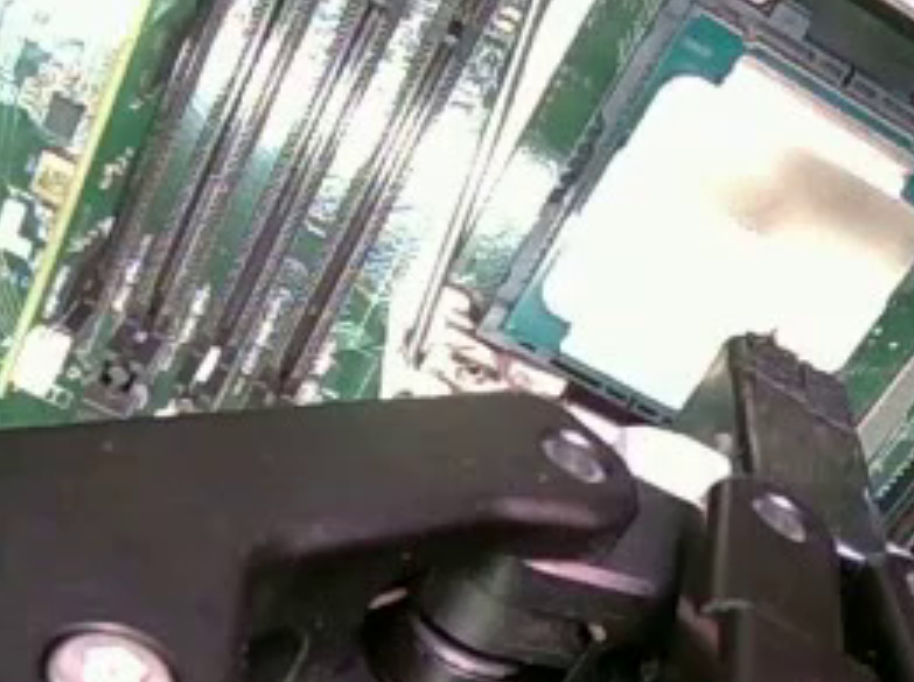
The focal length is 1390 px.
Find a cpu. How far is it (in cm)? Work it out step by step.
Position in the image: (733, 225)
Edge pixels: (647, 396), (829, 102)
Span in pixels = √((829 − 647)² + (396 − 102)²) = 346 px
Actual span ≈ 4.8 cm
Depth = focal length × actual span ÷ span in pixels = 1390 × 4.8 ÷ 346 = 19.3 cm
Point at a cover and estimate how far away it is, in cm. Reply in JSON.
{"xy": [891, 33], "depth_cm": 17.6}
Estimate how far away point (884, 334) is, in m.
0.201
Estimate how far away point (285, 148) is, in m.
0.184
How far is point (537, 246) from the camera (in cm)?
19.1
